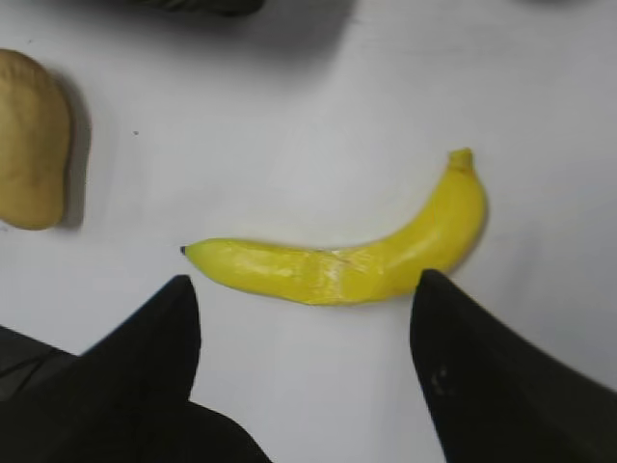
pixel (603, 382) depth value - 25 centimeters
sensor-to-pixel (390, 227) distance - 27 centimeters
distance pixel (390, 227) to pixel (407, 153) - 4 centimeters
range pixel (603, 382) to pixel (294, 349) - 17 centimeters
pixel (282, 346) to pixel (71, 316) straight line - 16 centimeters
